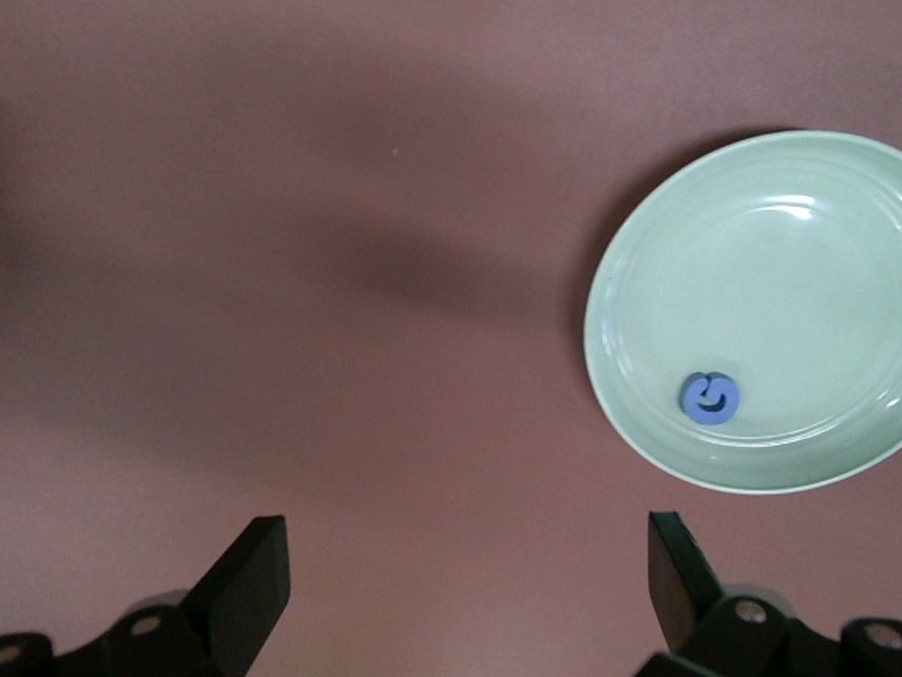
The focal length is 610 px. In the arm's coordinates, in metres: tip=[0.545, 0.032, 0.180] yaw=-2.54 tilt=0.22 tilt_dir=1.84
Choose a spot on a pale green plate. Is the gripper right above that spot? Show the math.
Pale green plate: pixel (805, 265)
Spot straight below the gripper: (509, 302)
Offset right in the image: about 0.155 m
Offset up in the image: about 0.023 m
Image right, in the arm's axes = (cos(yaw), sin(yaw)) = (cos(-2.54), sin(-2.54)) = (-0.824, -0.566)
Image up, in the arm's axes = (-sin(yaw), cos(yaw)) = (0.566, -0.824)
Move = offset right * image right + offset up * image up = 0.155 * (-0.824, -0.566) + 0.023 * (0.566, -0.824) = (-0.115, -0.107) m
Target = tip + move = (0.545, 0.032) + (-0.115, -0.107) = (0.430, -0.075) m
Distance to move = sqrt((-0.115)^2 + (-0.107)^2) = 0.157 m
Lined up (within 0.02 m)? 0.157 >= 0.02, so no
